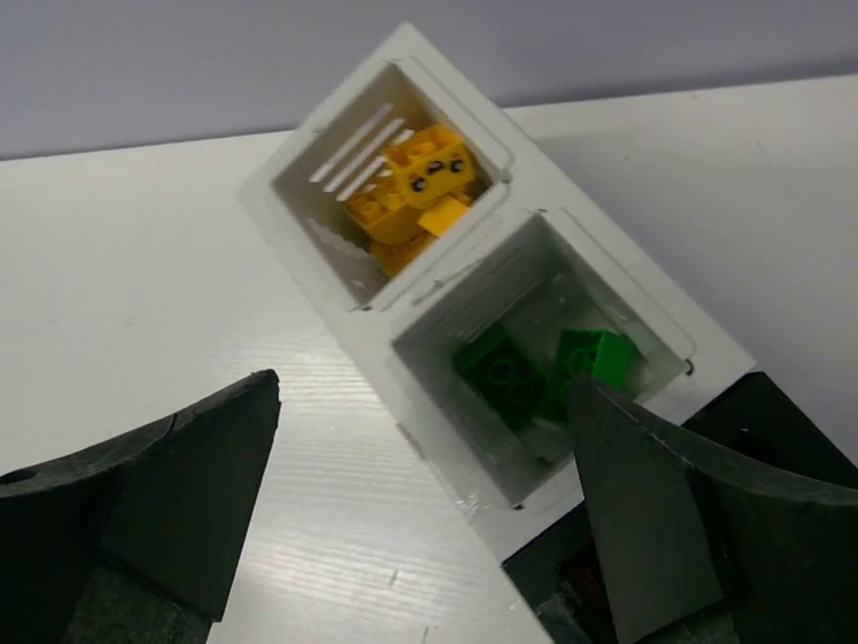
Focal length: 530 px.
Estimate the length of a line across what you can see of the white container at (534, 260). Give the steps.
Real span ~ 10.4 cm
Edge pixels: (363, 370), (582, 193)
Apparent span = sqrt((582 - 363)**2 + (370 - 193)**2) = 282 px
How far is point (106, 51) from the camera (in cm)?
31.0
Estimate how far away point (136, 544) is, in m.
0.082
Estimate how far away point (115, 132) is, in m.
0.409
